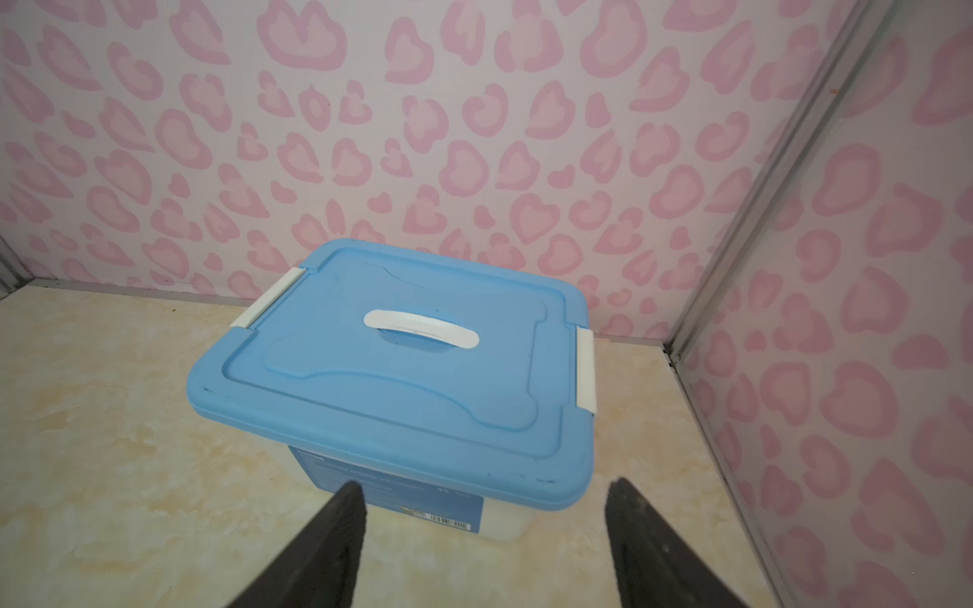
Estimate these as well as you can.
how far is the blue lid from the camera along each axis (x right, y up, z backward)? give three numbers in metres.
(-0.015, -0.082, -0.266)

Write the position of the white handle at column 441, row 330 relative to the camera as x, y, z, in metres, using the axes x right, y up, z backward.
(-0.041, -0.024, -0.329)

